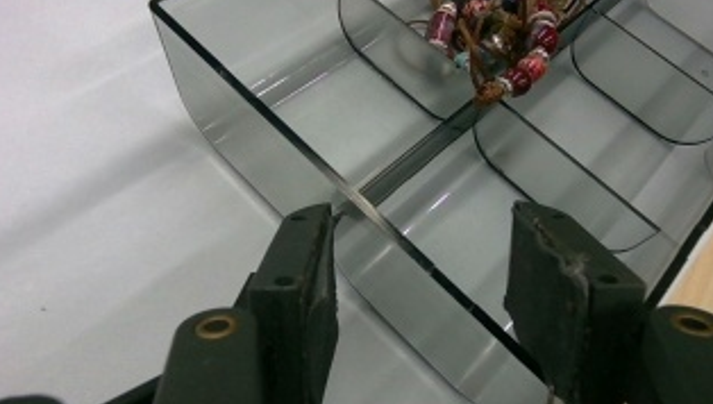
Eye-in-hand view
Between the box wall seen at (403, 275) and the spot at (157, 219), the distance is 8 cm.
Between the spot at (17, 169) and the spot at (366, 398), the distance is 12 cm.
Between the spot at (14, 371) and the spot at (711, 214), the distance is 16 cm.
Between the spot at (53, 316) and the spot at (30, 293), the distance is 1 cm.
